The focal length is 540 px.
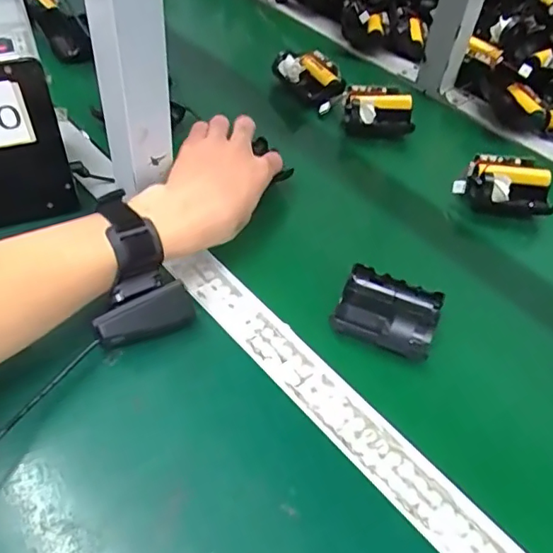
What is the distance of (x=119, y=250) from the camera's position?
37.0 cm

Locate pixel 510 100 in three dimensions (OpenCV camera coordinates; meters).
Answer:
(0.285, -0.214, 0.652)

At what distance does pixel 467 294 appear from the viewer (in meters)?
0.54

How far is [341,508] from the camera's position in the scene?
1.112ft

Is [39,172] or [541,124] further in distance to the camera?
[541,124]

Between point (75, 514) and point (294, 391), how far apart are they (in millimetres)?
161

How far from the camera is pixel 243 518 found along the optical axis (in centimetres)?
33.1

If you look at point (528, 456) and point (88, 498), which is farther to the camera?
point (528, 456)

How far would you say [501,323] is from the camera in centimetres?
52.0

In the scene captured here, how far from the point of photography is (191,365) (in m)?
0.40

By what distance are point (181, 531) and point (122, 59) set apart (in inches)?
12.84

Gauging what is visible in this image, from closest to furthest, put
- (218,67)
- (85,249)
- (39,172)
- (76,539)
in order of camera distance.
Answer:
1. (76,539)
2. (85,249)
3. (39,172)
4. (218,67)

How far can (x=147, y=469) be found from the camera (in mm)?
347

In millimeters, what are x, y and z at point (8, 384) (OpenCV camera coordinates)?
(-187, 75, 373)

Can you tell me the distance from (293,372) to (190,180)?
0.17m

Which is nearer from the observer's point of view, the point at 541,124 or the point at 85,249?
the point at 85,249

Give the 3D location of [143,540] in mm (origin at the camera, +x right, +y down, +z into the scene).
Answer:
(-79, 157, 319)

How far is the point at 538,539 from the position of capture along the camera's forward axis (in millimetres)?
452

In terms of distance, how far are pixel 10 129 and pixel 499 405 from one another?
0.48 meters

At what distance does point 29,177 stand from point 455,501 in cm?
40.3

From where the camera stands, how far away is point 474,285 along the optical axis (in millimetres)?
537

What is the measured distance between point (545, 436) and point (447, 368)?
10.1cm

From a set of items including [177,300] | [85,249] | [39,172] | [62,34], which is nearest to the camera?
[85,249]
